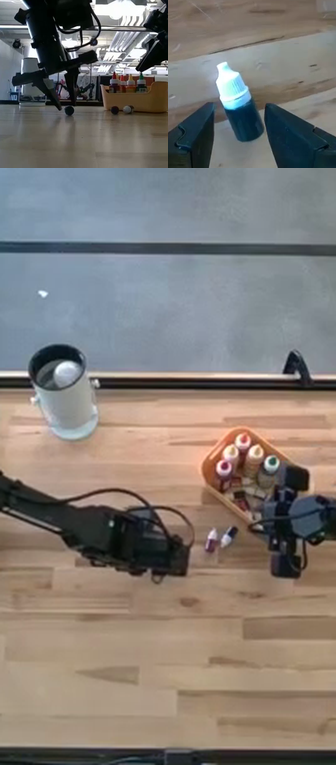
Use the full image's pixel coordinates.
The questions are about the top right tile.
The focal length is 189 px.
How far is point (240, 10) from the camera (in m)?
0.12
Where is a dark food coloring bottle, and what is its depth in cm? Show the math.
Pixel: (238, 111)
Opposite edges: (221, 62), (253, 139)
Size in the image = sqrt((253 - 221)^2 + (139 - 62)^2) = 83 px
Real size ≈ 5.0 cm
Depth = focal length * real size / size in the image = 189 * 5.0 / 83 = 11.4 cm
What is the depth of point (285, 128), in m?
0.08
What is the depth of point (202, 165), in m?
0.07
